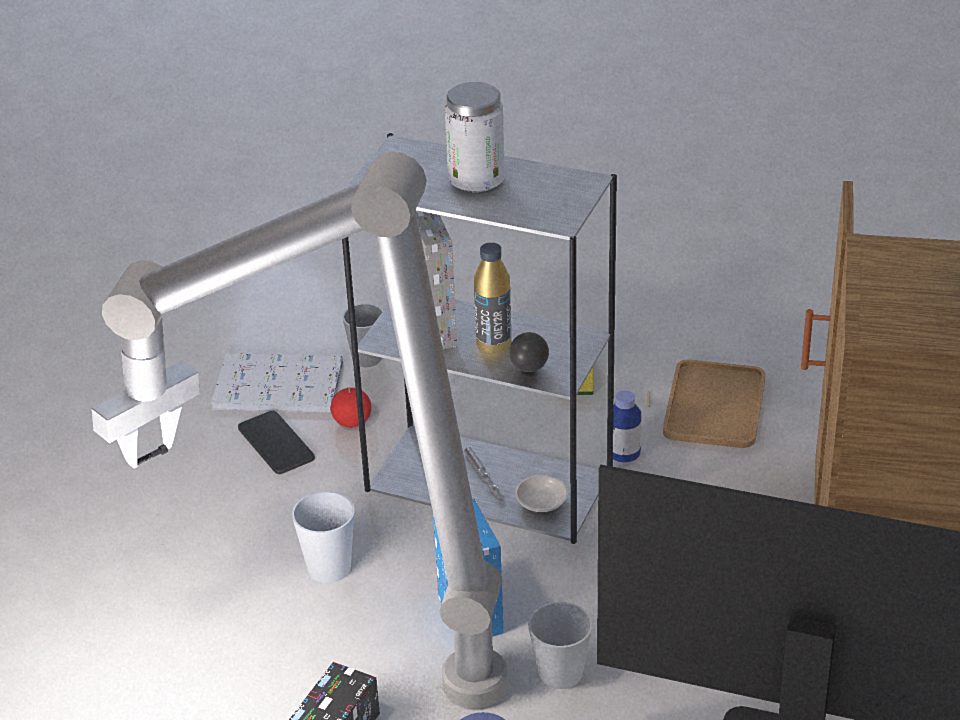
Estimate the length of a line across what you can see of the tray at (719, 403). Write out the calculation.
Physical size ≈ 14.7 cm
Edge pixels: (669, 398), (760, 408)
Apparent size = √((760 − 669)² + (408 − 398)²) = 92 px
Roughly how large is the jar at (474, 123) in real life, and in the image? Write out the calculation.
Physical size ≈ 14.6 cm
Edge pixels: (473, 82), (476, 191)
Apparent size = √((476 − 473)² + (191 − 82)²) = 109 px
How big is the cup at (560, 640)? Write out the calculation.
Physical size ≈ 11.5 cm
Edge pixels: (560, 602), (560, 688)
Apparent size = 688 − 602 = 86 px
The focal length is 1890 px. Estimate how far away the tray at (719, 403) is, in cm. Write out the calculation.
Distance = focal length × physical size / apparent size = 1890 × 14.7 / 92 = 302.0 cm
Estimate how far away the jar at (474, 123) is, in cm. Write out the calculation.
Distance = focal length × physical size / apparent size = 1890 × 14.6 / 109 = 253.2 cm
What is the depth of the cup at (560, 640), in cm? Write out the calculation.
Distance = focal length × physical size / apparent size = 1890 × 11.5 / 86 = 252.7 cm
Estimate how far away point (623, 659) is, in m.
2.40
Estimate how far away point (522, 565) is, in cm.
275.2
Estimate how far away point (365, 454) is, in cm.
284.7
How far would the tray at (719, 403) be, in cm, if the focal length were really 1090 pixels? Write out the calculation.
Distance = focal length × physical size / apparent size = 1090 × 14.7 / 92 = 174.2 cm
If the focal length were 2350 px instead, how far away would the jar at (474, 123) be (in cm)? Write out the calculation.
Distance = focal length × physical size / apparent size = 2350 × 14.6 / 109 = 314.8 cm
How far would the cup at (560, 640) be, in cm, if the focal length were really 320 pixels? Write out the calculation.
Distance = focal length × physical size / apparent size = 320 × 11.5 / 86 = 42.8 cm
